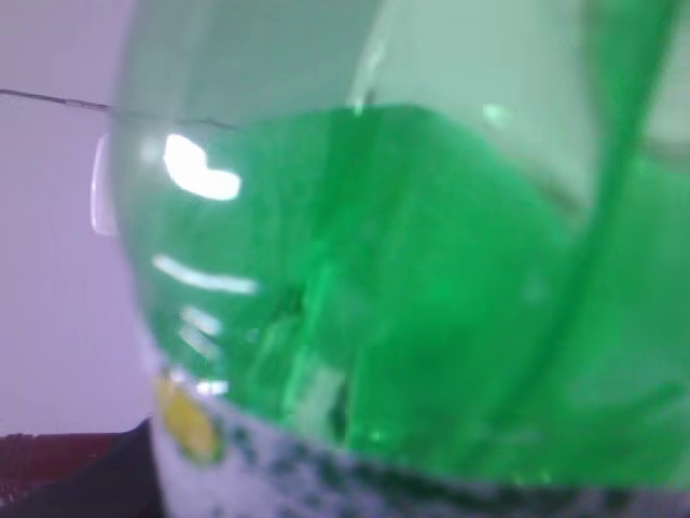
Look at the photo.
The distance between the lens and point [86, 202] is 16 in.
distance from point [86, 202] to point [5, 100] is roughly 3 in
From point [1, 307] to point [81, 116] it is 6 in.
